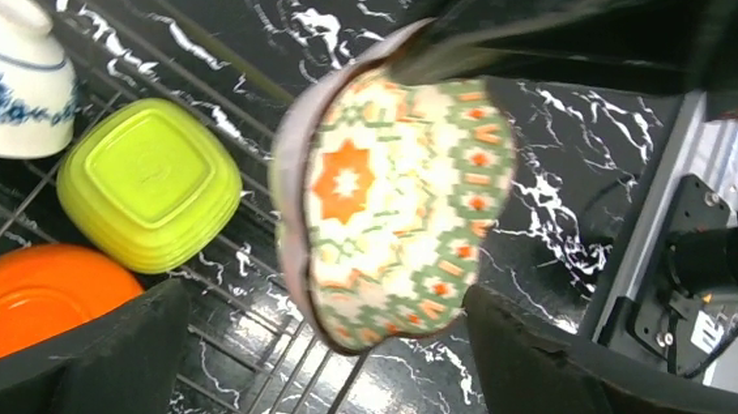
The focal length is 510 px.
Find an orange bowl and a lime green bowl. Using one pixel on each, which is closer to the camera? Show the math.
Orange bowl: pixel (35, 293), depth ≈ 26.1 cm
Lime green bowl: pixel (148, 184), depth ≈ 29.3 cm
Compare the depths: 26.1 < 29.3
Closer to the camera: orange bowl
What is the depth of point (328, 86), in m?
0.13
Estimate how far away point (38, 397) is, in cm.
7.2
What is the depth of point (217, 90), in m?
0.39
